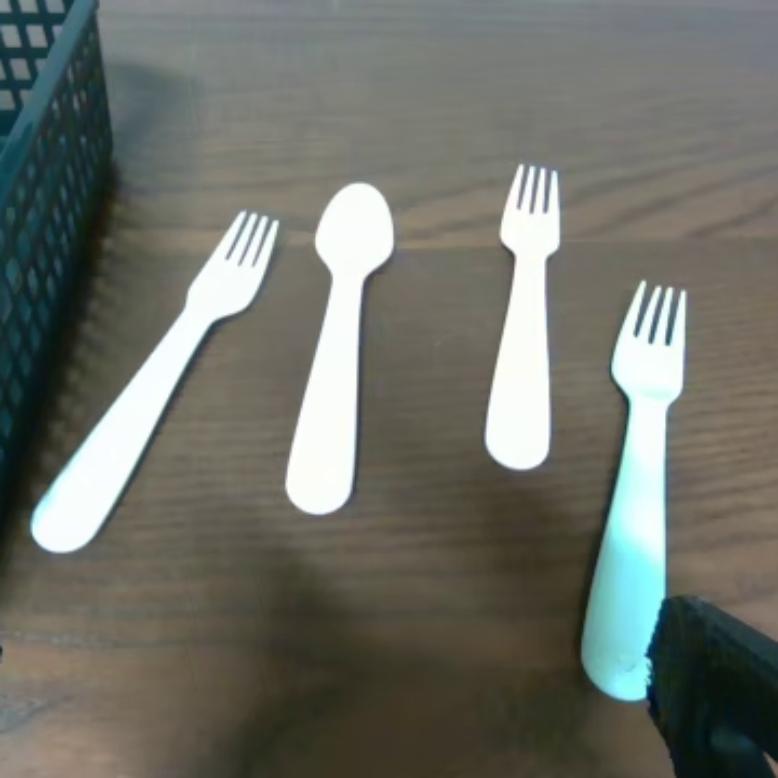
Compute the distance between the fingertips and the white handle near [629, 575].
A. 15.9 cm
B. 7.8 cm
C. 3.8 cm
Answer:
A. 15.9 cm
